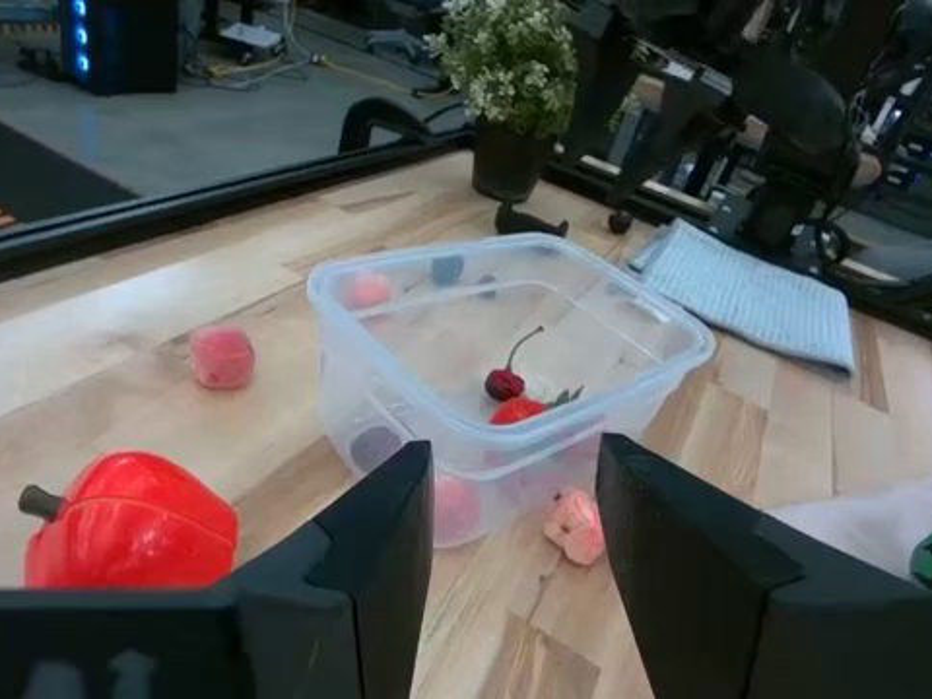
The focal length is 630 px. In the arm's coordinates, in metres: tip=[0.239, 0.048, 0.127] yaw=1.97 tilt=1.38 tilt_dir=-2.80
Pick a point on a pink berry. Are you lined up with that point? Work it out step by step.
Pink berry: at (222, 358)
Where the gripper would land if it went straight down: below the picture
Offset right in the picture ≈ -0.094 m
Offset up in the picture ≈ 0.172 m
Picture right, in the arm's axes = (cos(yaw), sin(yaw)) = (cos(1.97), sin(1.97)) = (-0.389, 0.921)
Picture up, in the arm's axes = (-sin(yaw), cos(yaw)) = (-0.921, -0.389)
Move = offset right * picture right + offset up * picture up = -0.094 * (-0.389, 0.921) + 0.172 * (-0.921, -0.389) = (-0.122, -0.153) m
Target = tip + move = (0.239, 0.048) + (-0.122, -0.153) = (0.117, -0.105) m
Distance to move = sqrt((-0.122)^2 + (-0.153)^2) = 0.196 m
Lined up (within 0.02 m)? 0.196 >= 0.02, so no
